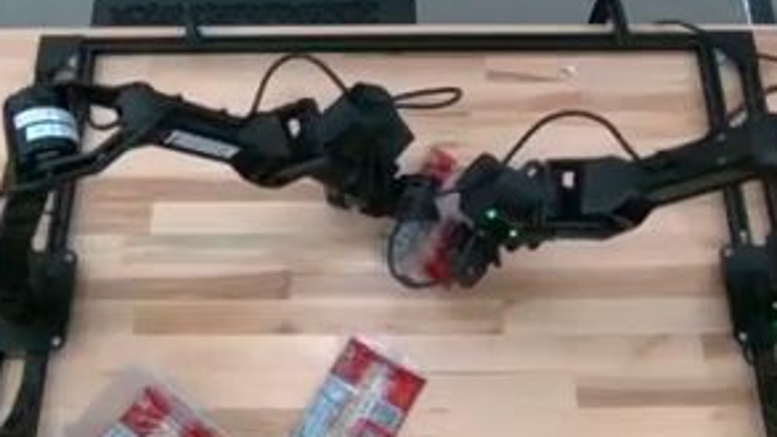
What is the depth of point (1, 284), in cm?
89.3
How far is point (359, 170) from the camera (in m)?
0.977
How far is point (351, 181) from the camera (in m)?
0.976
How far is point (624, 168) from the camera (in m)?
0.821
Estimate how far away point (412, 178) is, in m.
0.965
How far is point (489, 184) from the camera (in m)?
0.863
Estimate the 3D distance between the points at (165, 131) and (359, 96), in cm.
23.4
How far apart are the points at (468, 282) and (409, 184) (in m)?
0.129
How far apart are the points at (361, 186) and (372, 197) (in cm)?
2.1
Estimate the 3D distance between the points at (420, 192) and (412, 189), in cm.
1.2
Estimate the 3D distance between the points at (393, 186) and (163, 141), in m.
0.315
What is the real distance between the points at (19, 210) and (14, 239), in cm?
6.2
